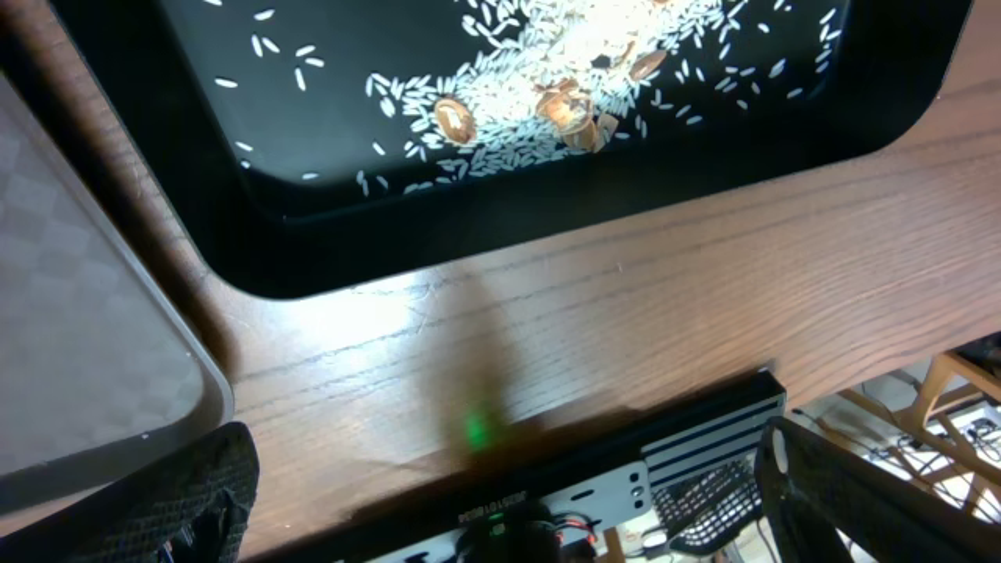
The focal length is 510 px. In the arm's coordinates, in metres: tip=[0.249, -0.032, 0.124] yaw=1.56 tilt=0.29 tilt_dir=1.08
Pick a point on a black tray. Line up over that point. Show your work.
Black tray: at (293, 236)
Going straight down, the gripper lands at: (411, 192)
Error right in the picture ≈ -0.048 m
Error up in the picture ≈ -0.013 m
Picture right, in the arm's axes = (cos(yaw), sin(yaw)) = (cos(1.56), sin(1.56)) = (0.011, 1.000)
Picture up, in the arm's axes = (-sin(yaw), cos(yaw)) = (-1.000, 0.011)
Move = error right × picture right + error up × picture up = -0.048 × (0.011, 1.000) + (-0.013) × (-1.000, 0.011) = (0.012, -0.048) m
New position = tip + move = (0.249, -0.032) + (0.012, -0.048) = (0.261, -0.080) m
Length of the move = √(0.012² + (-0.048)²) = 0.049 m
Lined up before the move (within 0.02 m)? 0.049 ≥ 0.02, so no
